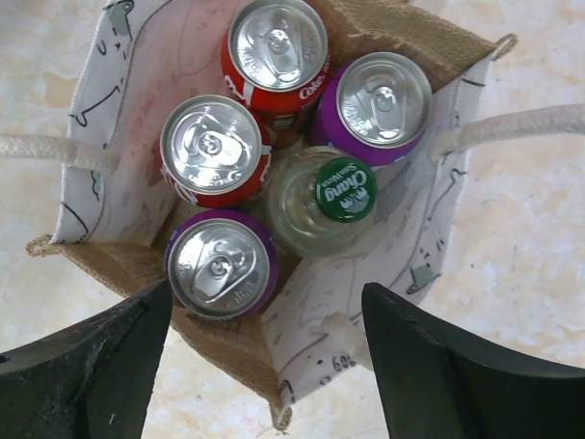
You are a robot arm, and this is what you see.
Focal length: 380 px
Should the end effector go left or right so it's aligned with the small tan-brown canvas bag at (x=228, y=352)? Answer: Left.
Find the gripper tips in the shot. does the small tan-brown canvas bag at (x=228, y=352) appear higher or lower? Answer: Lower.
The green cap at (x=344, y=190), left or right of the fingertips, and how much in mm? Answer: Right 31 mm.
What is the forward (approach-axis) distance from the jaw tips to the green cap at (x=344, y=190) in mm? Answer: About 30 mm.
